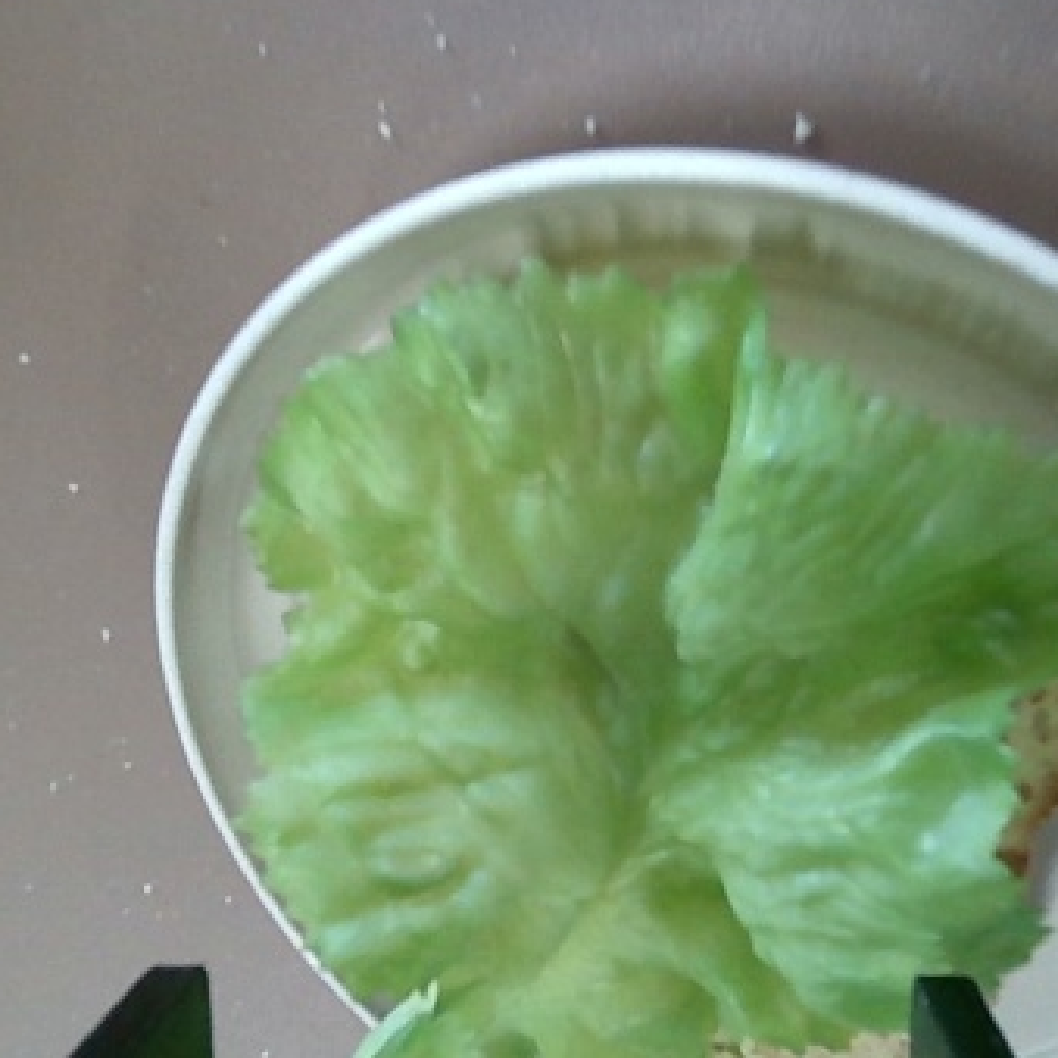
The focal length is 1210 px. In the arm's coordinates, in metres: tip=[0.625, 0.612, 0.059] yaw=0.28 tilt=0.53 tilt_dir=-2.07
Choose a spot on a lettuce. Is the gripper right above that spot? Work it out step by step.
Lettuce: at (669, 628)
Spot straight below the gripper: (573, 1003)
Error right in the picture ≈ 0.012 m
Error up in the picture ≈ 0.059 m
Picture right, in the arm's axes = (cos(yaw), sin(yaw)) = (cos(0.28), sin(0.28)) = (0.961, 0.276)
Picture up, in the arm's axes = (-sin(yaw), cos(yaw)) = (-0.276, 0.961)
Move = error right · picture right + error up · picture up = 0.012 · (0.961, 0.276) + 0.059 · (-0.276, 0.961) = (-0.005, 0.060) m
Target = tip + move = (0.625, 0.612) + (-0.005, 0.060) = (0.620, 0.672) m
Length of the move = √((-0.005)² + 0.060²) = 0.060 m
Lined up (within 0.02 m)? 0.060 ≥ 0.02, so no
